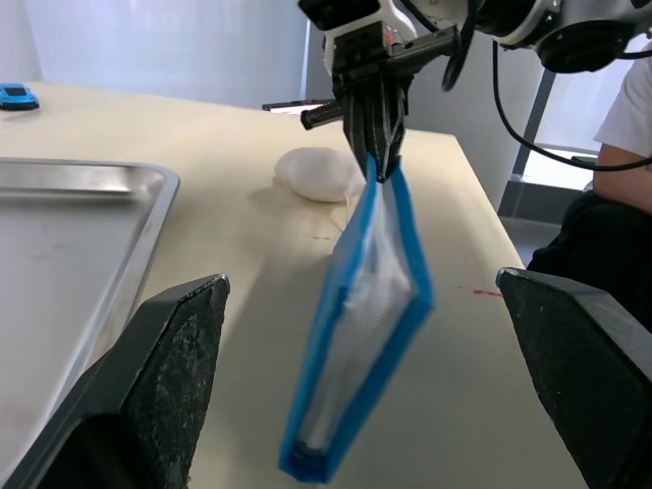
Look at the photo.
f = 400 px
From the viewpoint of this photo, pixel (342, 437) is 13.6 centimetres away.
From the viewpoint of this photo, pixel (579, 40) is 30.2 centimetres away.
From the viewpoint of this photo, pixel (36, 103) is 58.4 centimetres away.
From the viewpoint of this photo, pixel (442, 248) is 31.2 centimetres away.
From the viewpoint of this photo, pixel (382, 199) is 20.3 centimetres away.
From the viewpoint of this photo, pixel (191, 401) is 7.5 centimetres away.
